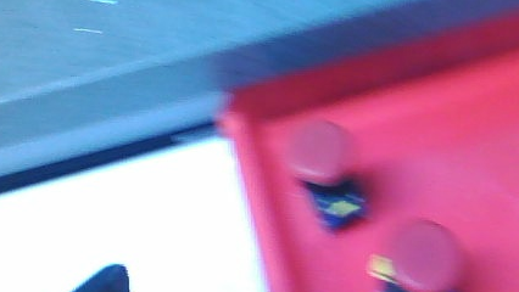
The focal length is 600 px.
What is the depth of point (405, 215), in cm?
38.7
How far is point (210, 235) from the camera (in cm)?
39.3
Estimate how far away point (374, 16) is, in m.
0.361
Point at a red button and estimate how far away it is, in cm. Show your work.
Pixel: (424, 253)
Opposite edges: (394, 270), (459, 248)
Span in pixels = √((459 − 394)² + (270 − 248)²) = 69 px
Actual span ≈ 3.4 cm
Depth = focal length × actual span ÷ span in pixels = 600 × 3.4 ÷ 69 = 29.6 cm
